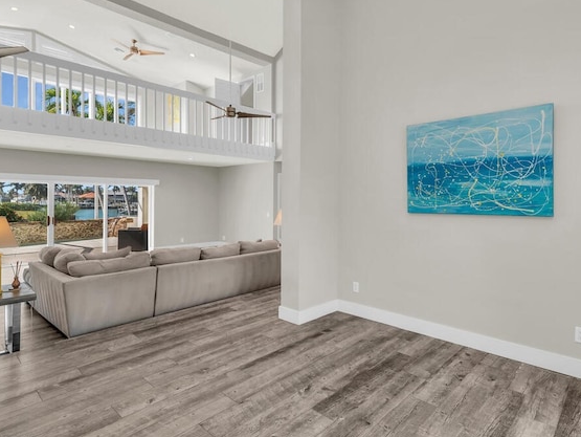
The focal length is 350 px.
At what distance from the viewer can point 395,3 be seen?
3.57 m

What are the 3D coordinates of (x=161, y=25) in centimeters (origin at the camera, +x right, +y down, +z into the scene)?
(-264, -395, 700)

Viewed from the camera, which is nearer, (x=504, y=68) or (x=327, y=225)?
(x=504, y=68)

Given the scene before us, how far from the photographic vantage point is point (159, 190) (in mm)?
9689

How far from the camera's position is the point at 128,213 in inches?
372

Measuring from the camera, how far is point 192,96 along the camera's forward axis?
22.9ft

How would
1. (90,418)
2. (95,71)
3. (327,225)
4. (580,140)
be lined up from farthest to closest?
(95,71) > (327,225) > (580,140) > (90,418)

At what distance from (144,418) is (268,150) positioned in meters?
7.00

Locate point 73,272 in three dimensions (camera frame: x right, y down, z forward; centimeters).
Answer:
(-216, 54, 350)

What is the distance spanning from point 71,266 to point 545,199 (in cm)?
432

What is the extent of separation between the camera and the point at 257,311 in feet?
13.8

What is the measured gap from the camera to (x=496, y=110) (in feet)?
9.73

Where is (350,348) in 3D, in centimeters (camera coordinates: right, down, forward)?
(54, 117, 319)

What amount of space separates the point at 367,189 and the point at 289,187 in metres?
0.88

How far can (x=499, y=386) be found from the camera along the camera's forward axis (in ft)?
8.37

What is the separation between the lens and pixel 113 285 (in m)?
3.63

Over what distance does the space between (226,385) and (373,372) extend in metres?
1.12

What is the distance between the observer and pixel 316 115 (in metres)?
3.86

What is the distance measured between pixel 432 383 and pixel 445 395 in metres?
0.17

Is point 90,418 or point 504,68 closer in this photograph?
point 90,418

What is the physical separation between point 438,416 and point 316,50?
3.56m

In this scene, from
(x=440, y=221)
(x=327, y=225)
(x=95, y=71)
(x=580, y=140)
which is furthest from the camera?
(x=95, y=71)

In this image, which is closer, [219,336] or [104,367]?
[104,367]
